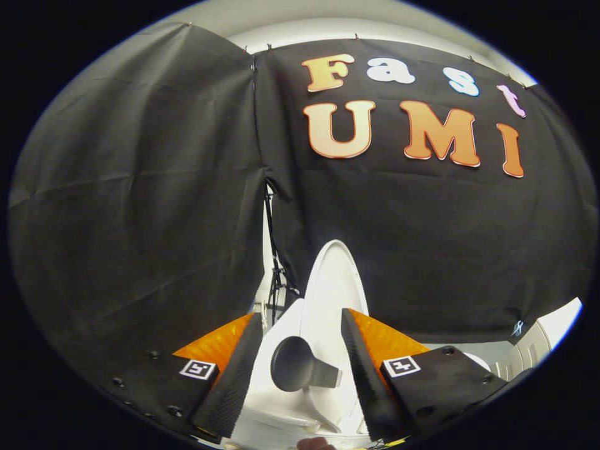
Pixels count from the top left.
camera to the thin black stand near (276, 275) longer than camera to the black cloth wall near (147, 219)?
yes

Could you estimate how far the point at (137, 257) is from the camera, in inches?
20.6 inches

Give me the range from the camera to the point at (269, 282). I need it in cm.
161.5 centimetres

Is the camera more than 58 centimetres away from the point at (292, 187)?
yes

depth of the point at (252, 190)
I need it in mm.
1114 millimetres

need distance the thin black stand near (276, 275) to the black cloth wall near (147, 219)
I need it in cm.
115.7 centimetres

